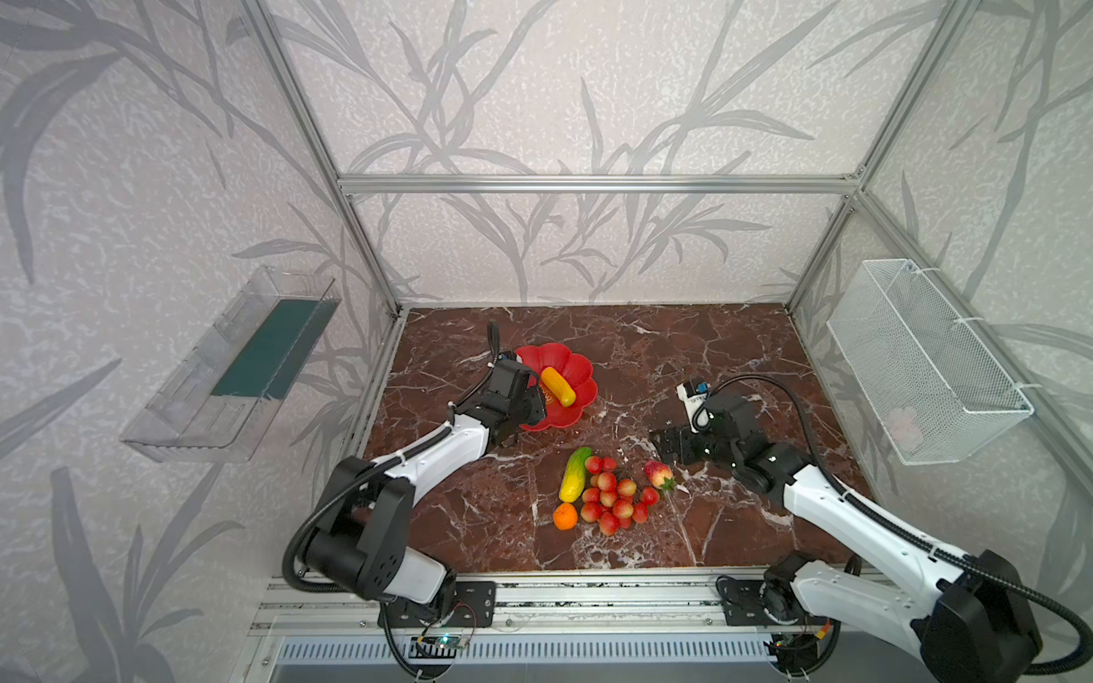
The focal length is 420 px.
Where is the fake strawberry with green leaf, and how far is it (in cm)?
(660, 474), 86.6 cm
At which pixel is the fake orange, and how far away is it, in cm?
(565, 516), 81.6 cm
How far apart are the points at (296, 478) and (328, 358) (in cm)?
26.8
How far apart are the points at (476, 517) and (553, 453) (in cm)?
20.6
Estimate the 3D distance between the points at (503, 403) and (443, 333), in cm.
55.2
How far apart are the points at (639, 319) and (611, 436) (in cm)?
38.5
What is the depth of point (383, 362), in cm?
113.8
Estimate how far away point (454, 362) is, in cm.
110.9
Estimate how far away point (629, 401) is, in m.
1.038
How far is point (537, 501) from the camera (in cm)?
87.8
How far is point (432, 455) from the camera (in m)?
0.529
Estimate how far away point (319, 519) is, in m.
0.413
